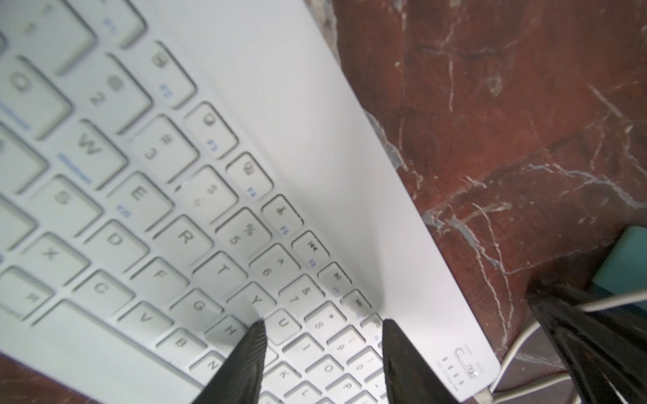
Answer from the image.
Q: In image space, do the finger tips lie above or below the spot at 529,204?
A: Below.
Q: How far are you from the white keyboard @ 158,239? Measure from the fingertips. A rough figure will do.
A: 7 centimetres.
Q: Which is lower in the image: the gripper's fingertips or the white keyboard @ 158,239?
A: The gripper's fingertips.
